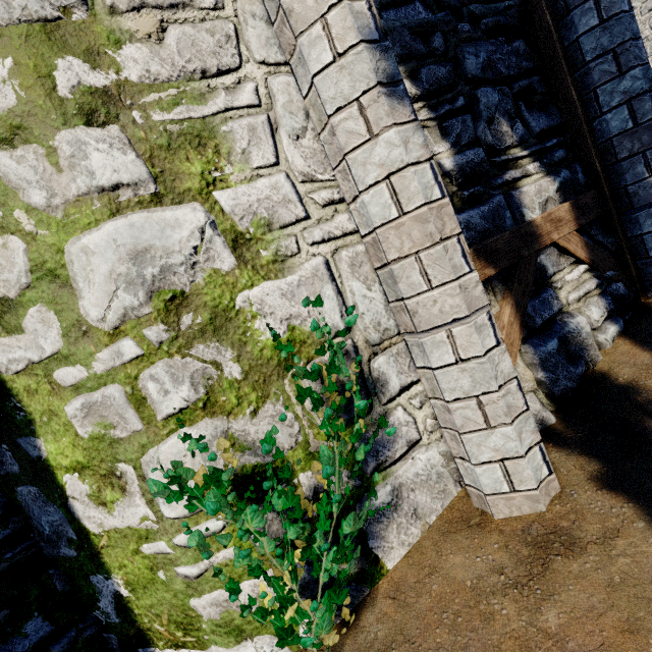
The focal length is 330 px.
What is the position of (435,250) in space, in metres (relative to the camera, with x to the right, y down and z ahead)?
(0.67, -0.46, 2.00)

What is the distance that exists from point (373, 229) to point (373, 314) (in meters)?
0.64

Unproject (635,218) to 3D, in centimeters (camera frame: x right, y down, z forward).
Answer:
(311, -108, 328)

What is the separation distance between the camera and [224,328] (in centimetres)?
205

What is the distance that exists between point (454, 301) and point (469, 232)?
1.12 metres

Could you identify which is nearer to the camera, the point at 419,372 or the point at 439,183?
the point at 439,183

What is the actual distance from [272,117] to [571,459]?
3.25 meters

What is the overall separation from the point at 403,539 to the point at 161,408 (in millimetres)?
1980

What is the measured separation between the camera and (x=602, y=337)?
310 centimetres

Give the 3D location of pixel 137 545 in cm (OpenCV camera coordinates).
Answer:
(-129, 149, 222)

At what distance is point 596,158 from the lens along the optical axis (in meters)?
3.27

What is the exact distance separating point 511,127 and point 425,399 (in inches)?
109

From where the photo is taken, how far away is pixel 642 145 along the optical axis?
3.10 metres

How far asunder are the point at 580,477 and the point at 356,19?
10.6 feet

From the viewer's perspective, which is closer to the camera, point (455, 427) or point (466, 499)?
point (455, 427)

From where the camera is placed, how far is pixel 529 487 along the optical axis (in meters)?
2.17

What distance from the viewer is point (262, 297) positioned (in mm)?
2156

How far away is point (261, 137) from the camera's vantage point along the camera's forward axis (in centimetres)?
222

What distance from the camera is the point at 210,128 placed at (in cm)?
210

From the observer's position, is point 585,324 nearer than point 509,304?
No

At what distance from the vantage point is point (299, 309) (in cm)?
225

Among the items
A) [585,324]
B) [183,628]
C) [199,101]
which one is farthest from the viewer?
[585,324]

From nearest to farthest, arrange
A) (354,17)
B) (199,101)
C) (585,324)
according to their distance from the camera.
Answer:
1. (354,17)
2. (199,101)
3. (585,324)
